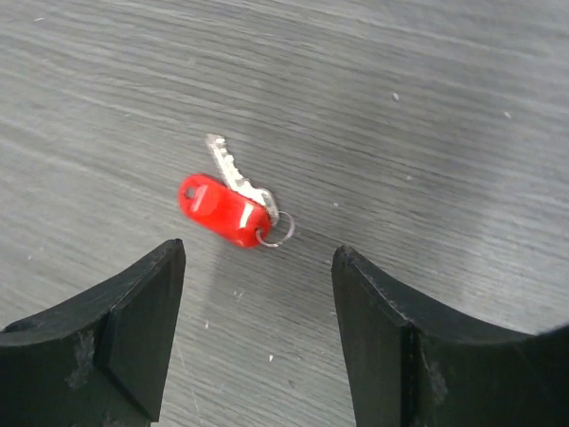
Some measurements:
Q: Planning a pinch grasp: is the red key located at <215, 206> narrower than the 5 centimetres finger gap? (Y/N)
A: Y
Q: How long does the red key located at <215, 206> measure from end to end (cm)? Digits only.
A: 4.8
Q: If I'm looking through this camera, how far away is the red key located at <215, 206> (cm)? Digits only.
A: 18.9
